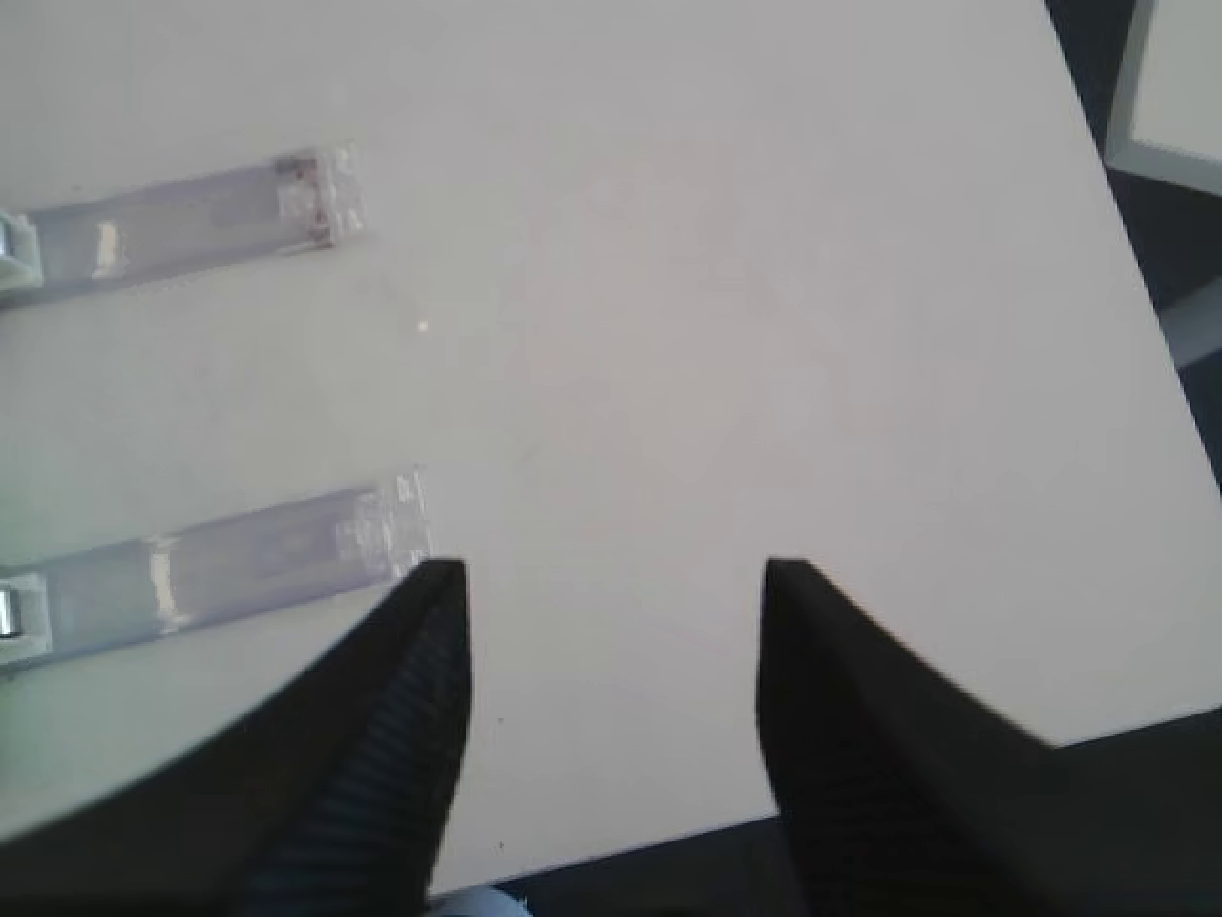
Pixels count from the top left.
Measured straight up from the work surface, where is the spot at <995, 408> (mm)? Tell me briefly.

Measured up from the work surface, the spot at <995, 408> is at 0 mm.

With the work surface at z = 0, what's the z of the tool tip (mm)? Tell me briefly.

The tool tip's height over the work surface is 196 mm.

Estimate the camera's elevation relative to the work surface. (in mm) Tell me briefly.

The camera is 320 mm above the work surface.

